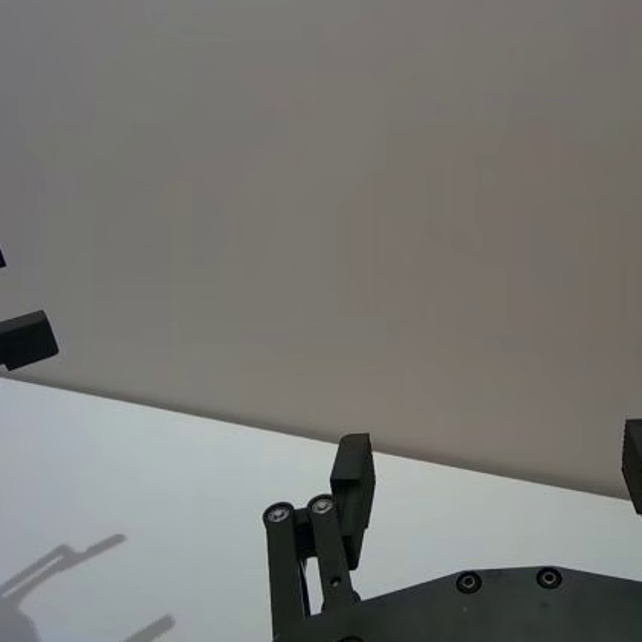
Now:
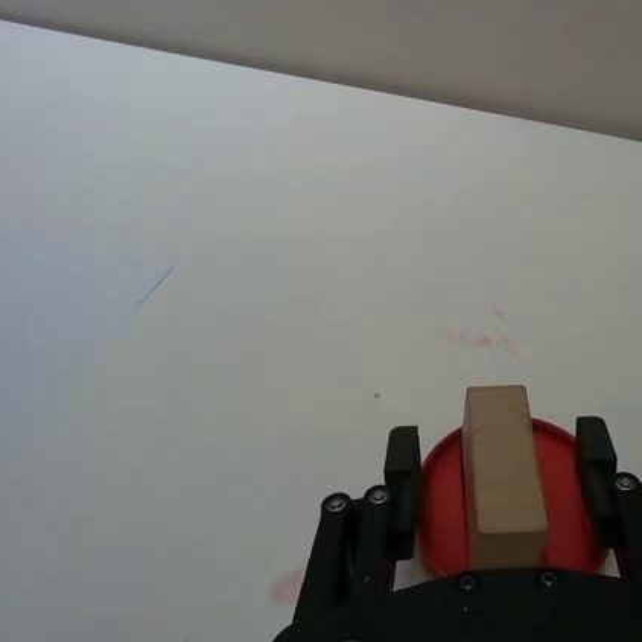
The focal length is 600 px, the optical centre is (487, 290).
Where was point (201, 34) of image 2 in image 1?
[347, 428]
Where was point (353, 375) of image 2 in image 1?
out of view
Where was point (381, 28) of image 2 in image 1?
[508, 431]
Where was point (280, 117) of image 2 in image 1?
[431, 520]
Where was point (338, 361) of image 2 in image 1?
out of view
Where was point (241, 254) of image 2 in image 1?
out of view
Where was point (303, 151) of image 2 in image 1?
[459, 559]
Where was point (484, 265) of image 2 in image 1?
out of view
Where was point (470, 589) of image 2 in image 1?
on the gripper
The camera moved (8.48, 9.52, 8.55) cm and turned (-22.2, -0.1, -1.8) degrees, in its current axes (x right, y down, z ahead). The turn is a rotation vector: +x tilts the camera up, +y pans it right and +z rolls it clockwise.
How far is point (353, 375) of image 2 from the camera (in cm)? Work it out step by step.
Match in image 1: out of view, so can't triangulate
Depth by eye: about 24.6 cm
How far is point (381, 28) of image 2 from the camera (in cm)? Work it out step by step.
Match in image 1: (508, 431)
Lens distortion: small
Without the rotation = (508, 431) rotated by (22.2, 0.1, 1.8) degrees = (508, 196)
Disparity in y = 196 - 28 = 168 px
Pixels from centre = 196 - 290 = -94 px
Depth = (focal length * move down - pixels from centre * move ahead) / disparity = (600 * 9.52 - (-94) * 8.55) / 168 = (5712 - (-803.7)) / 168 = 6515.7 / 168 = 38.8 cm
